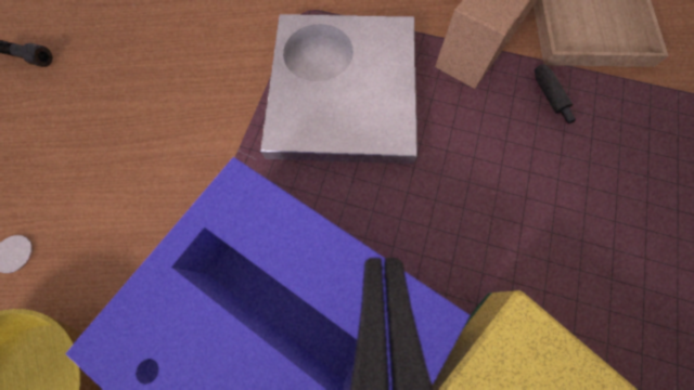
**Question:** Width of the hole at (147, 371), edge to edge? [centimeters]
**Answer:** 1.0 centimeters

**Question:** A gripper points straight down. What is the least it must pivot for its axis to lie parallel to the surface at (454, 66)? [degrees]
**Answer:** 0°

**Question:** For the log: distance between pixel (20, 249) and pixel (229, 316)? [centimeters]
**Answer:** 16.5 centimeters

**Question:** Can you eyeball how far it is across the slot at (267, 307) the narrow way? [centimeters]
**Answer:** 2.3 centimeters

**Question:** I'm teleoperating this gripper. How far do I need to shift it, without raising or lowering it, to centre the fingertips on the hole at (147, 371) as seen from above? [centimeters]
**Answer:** 10.6 centimeters

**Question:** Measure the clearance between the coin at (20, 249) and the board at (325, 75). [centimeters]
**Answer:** 15.5 centimeters

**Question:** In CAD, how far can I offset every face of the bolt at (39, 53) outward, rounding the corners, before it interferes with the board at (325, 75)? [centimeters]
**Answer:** 17.2 centimeters

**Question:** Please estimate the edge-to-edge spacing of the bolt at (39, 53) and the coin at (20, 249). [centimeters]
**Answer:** 12.7 centimeters

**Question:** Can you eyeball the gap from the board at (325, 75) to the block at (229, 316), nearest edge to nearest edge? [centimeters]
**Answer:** 2.1 centimeters

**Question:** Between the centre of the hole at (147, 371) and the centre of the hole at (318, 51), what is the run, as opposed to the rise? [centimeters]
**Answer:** 20.8 centimeters

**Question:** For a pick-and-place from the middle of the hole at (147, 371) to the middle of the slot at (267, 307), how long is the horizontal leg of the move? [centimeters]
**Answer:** 5.6 centimeters

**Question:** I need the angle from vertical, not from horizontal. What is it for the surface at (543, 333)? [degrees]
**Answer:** 90°

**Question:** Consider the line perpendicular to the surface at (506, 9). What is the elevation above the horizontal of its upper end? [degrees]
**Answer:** 90°

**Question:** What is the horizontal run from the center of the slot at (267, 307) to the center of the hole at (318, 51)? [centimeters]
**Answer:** 17.3 centimeters

